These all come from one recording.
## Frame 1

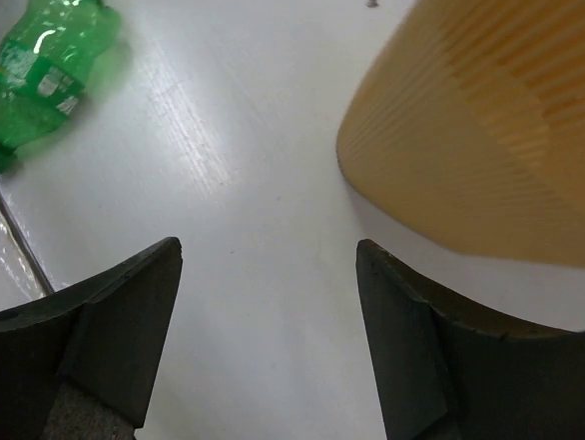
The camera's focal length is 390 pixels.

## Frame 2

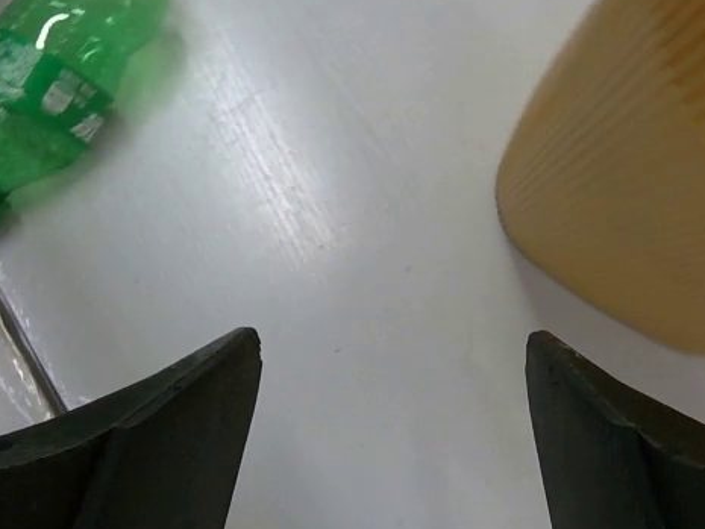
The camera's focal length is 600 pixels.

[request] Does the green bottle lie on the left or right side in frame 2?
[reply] Left.
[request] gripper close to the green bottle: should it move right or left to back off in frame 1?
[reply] Right.
